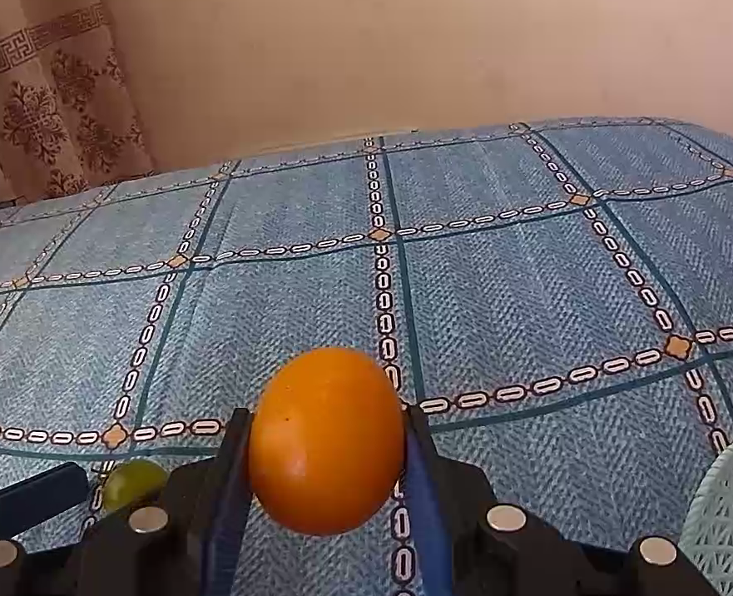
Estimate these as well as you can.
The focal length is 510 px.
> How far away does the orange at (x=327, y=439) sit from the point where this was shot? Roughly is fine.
roughly 10 cm
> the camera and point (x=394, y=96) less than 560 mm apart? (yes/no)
no
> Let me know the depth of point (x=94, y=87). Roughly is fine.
roughly 87 cm
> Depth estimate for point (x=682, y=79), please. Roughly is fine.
roughly 92 cm
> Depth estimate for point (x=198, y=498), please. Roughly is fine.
roughly 9 cm
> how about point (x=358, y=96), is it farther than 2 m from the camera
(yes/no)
no
